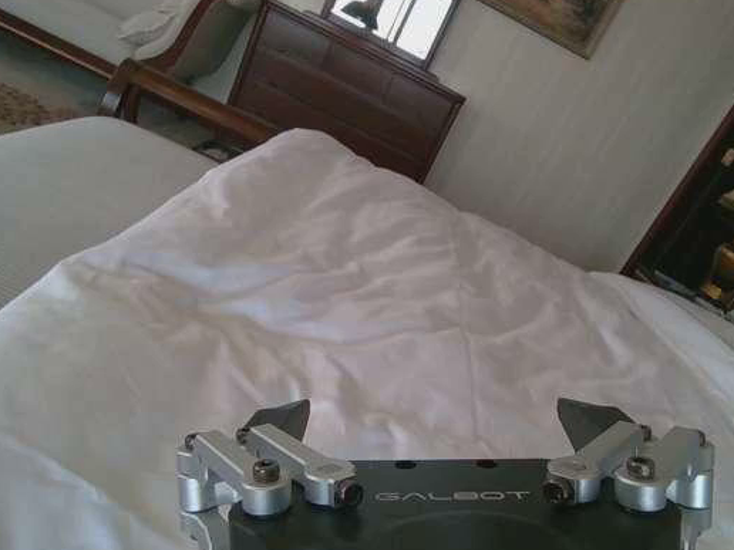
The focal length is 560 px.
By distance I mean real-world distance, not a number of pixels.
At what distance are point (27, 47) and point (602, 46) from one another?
322.1 centimetres

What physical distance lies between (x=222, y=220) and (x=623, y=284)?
4.364ft

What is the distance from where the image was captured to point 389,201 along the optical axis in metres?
1.313

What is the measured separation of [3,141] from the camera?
1.158 meters

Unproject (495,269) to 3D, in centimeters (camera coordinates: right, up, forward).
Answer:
(28.6, 1.2, 122.8)

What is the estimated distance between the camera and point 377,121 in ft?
9.889

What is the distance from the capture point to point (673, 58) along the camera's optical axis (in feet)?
10.587

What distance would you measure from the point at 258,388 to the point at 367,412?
0.371 feet

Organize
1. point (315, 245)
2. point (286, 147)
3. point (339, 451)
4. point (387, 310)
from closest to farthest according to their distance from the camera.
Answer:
1. point (339, 451)
2. point (387, 310)
3. point (315, 245)
4. point (286, 147)

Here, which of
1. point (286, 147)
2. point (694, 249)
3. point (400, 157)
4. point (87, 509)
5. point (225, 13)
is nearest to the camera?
point (87, 509)

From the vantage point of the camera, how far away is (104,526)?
1.134 feet

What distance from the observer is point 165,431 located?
1.422 ft

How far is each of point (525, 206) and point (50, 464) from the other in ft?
11.549

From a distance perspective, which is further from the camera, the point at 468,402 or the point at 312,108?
the point at 312,108

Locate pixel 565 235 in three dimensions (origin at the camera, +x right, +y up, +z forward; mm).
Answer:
(1319, 264, 3651)

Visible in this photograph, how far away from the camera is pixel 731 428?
102.5 centimetres

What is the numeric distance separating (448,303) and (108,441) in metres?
0.619

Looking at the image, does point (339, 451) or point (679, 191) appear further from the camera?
point (679, 191)

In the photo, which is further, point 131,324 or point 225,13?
point 225,13

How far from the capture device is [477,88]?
11.024 ft

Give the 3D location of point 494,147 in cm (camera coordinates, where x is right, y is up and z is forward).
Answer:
(79.8, 80.0, 347.5)

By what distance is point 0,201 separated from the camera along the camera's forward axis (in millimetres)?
953

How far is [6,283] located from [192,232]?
0.909 ft
